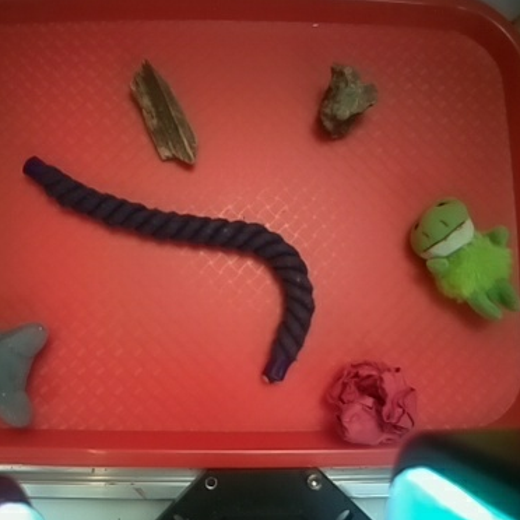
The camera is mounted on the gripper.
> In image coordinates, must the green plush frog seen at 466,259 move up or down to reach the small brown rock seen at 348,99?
Up
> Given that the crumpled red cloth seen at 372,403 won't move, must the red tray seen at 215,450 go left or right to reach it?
Right
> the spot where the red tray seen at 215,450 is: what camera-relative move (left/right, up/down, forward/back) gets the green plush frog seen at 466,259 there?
14.7 cm to the left, 11.0 cm down, 0.7 cm back
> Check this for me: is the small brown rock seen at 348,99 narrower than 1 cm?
No
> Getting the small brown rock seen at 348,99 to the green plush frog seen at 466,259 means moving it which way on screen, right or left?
Right
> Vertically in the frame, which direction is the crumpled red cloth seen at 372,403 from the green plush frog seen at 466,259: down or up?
Down
